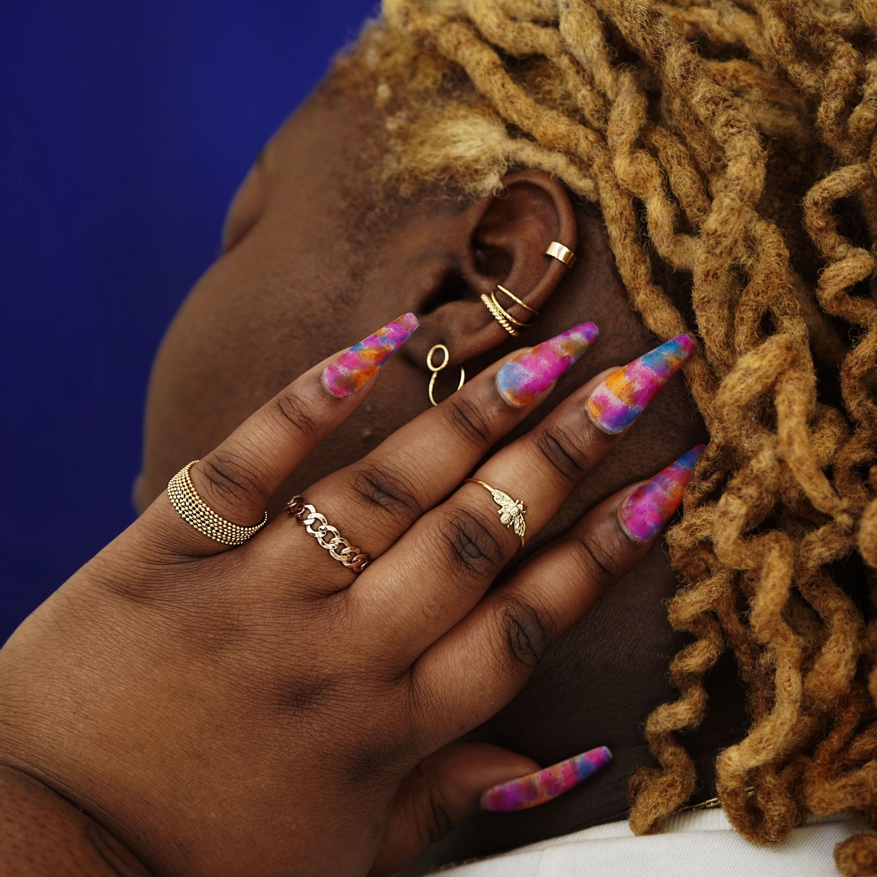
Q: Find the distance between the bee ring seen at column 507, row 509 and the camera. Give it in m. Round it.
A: ~0.29 meters
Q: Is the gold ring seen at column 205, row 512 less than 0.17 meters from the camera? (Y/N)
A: N
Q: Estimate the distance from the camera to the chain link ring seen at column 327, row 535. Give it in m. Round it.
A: ~0.29 meters
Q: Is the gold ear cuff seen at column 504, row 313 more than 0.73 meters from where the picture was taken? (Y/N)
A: N
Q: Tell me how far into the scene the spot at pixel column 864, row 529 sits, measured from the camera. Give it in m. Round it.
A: ~0.26 meters
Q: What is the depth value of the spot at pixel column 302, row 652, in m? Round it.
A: ~0.28 meters
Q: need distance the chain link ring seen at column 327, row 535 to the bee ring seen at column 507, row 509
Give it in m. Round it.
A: ~0.04 meters
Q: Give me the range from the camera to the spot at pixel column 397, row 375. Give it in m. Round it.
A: ~0.32 meters
